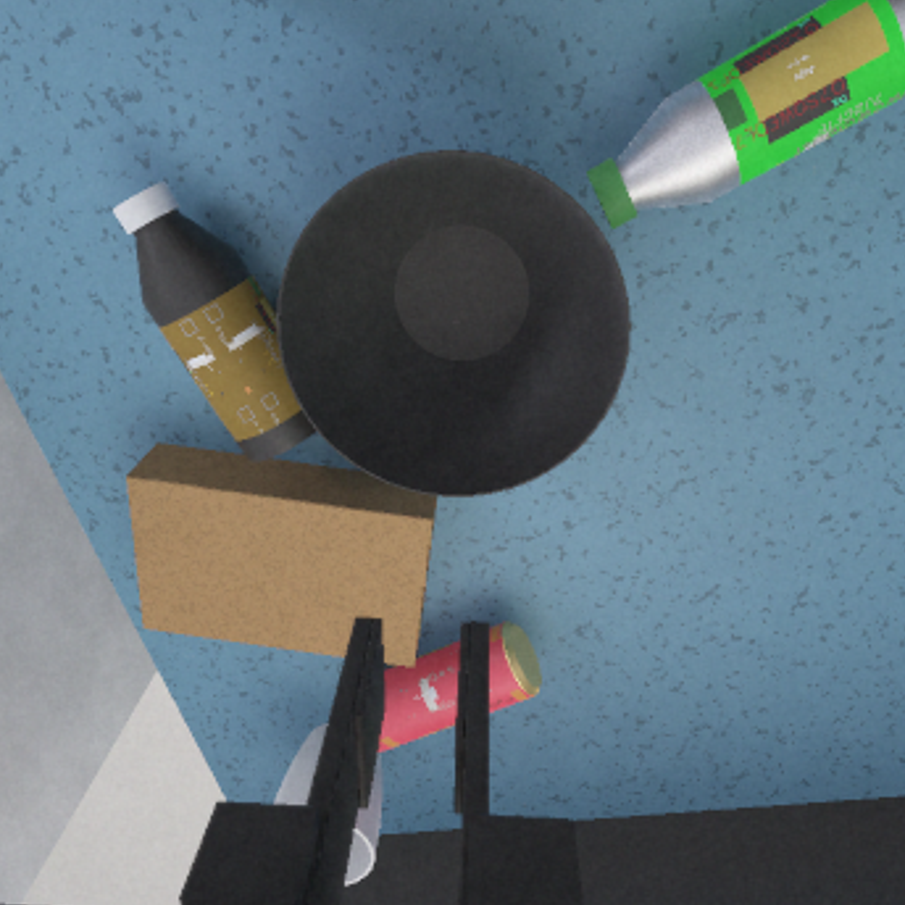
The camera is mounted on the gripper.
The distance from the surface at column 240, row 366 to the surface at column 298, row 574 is 5.5 inches.
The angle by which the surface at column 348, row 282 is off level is 54 deg.
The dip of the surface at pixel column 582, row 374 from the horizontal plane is 65 deg.
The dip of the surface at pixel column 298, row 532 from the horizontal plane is 0 deg.
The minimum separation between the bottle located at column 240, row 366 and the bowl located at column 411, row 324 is 0.9 inches.
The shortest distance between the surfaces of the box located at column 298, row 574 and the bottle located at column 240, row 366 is 0.7 inches.
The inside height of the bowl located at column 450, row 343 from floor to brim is 3.2 inches.
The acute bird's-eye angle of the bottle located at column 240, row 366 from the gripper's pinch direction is 63 deg.
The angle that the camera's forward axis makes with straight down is 27 deg.
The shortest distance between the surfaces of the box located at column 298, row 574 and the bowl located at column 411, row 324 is 1.7 inches.
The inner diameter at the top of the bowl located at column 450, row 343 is 6.3 inches.
